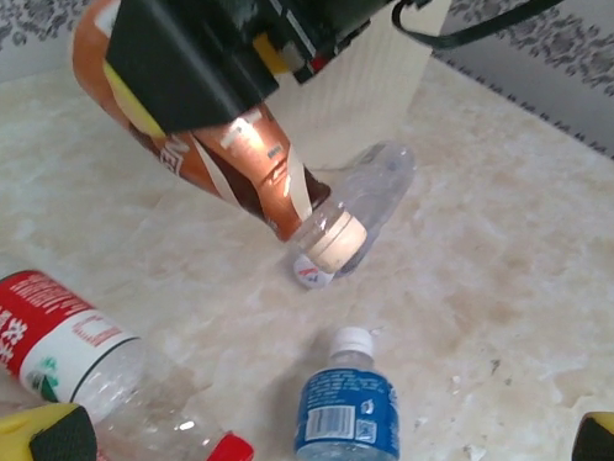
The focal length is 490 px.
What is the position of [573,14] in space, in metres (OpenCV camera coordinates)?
(0.357, -0.289, 0.641)

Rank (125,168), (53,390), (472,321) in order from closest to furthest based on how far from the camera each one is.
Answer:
1. (53,390)
2. (472,321)
3. (125,168)

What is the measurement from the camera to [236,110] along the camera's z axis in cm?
18.9

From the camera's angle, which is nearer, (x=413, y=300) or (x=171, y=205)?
(x=413, y=300)

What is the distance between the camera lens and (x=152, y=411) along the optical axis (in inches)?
12.84

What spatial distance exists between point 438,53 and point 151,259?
620 millimetres

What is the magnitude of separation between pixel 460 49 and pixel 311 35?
2.250ft

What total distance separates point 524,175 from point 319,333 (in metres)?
0.34

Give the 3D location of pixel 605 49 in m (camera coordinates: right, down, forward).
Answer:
(0.395, -0.239, 0.629)

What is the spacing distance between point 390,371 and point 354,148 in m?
0.24

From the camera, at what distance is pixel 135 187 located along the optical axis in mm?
470

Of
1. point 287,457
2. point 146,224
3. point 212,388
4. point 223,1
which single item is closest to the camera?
point 223,1

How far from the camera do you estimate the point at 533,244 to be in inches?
19.03

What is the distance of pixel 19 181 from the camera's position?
0.46 metres

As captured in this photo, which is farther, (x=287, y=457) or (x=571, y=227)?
(x=571, y=227)

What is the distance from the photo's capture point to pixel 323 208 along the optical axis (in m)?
0.24

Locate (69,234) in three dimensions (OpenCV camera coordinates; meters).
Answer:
(-0.202, 0.004, 0.422)

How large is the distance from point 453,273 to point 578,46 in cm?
42.8

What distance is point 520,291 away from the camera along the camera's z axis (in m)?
0.44

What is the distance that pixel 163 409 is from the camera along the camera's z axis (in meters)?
0.33

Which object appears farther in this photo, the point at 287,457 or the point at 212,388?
the point at 212,388

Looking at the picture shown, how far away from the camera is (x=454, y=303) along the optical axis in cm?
41.9

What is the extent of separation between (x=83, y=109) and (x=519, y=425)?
1.724ft
